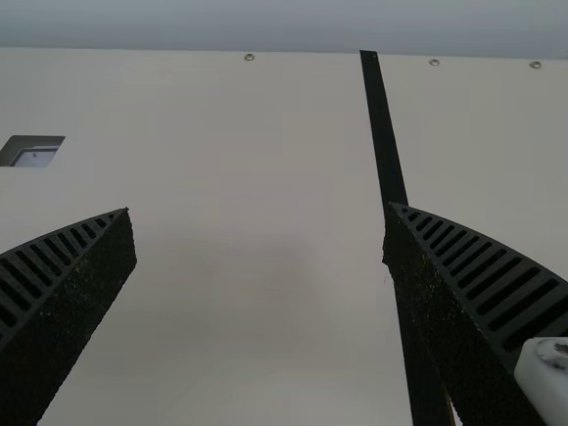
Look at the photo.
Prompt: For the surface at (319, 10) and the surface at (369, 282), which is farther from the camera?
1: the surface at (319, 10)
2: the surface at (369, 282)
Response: 1: the surface at (319, 10)

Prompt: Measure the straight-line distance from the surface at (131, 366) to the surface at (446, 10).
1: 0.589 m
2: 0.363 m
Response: 1: 0.589 m

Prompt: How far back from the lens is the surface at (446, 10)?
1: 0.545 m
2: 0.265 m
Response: 1: 0.545 m

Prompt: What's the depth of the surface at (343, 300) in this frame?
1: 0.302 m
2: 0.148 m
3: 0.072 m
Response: 1: 0.302 m

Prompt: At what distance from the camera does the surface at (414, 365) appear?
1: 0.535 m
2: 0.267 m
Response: 2: 0.267 m

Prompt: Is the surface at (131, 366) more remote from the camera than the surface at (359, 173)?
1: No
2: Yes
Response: 1: No

